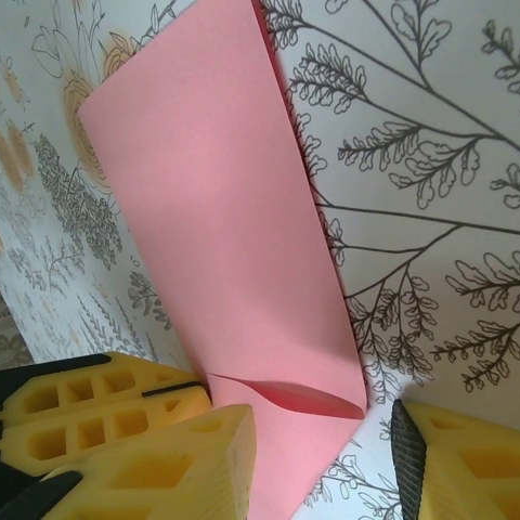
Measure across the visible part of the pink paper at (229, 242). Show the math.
Real size ~ 13.4 cm
Edge pixels: (158, 36), (313, 484)
Size in the image = sqrt((313 - 158)**2 + (484 - 36)**2) = 474 px
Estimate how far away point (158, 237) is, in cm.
14.4
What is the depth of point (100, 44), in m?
0.12
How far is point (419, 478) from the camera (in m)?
0.07
